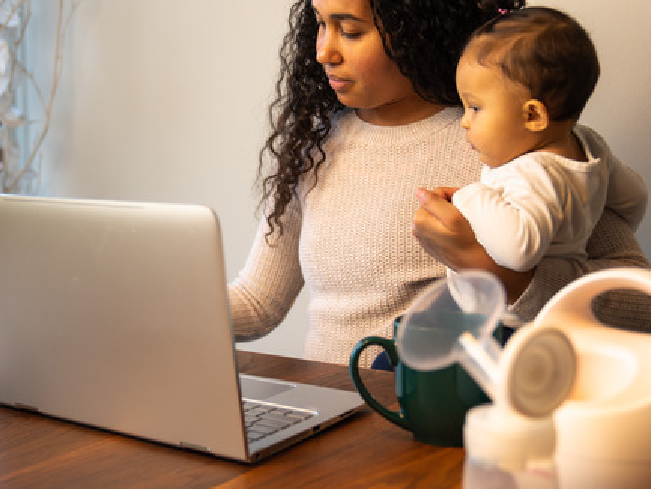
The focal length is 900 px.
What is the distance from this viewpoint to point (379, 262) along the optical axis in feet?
5.06

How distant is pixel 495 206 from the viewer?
111 centimetres

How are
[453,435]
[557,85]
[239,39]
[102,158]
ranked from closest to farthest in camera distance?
[453,435] < [557,85] < [239,39] < [102,158]

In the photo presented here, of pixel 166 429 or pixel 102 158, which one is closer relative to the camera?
pixel 166 429

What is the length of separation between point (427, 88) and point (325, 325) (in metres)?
0.46

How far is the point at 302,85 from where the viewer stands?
1678mm

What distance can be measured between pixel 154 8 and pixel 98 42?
0.28m

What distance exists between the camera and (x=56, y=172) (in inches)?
120

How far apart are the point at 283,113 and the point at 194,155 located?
0.97 meters

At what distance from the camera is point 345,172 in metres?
1.61

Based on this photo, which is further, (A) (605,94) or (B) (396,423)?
(A) (605,94)

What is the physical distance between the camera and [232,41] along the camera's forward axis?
246 cm

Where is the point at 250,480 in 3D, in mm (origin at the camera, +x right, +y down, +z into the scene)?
(-64, 201, 762)

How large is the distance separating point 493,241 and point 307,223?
0.57 m

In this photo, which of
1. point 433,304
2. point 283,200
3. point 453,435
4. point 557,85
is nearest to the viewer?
point 433,304

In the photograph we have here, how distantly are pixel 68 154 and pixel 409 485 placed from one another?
249 cm

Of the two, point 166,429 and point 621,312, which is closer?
point 166,429

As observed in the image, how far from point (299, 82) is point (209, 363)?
3.22ft

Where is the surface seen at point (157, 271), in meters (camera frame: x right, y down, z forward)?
(-0.15, 0.02, 0.79)

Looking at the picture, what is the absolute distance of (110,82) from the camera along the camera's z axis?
2820 mm

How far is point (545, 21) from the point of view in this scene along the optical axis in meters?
1.16

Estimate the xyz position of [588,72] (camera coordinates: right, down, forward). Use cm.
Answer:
(33, -22, 117)

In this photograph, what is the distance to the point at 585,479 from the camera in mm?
644
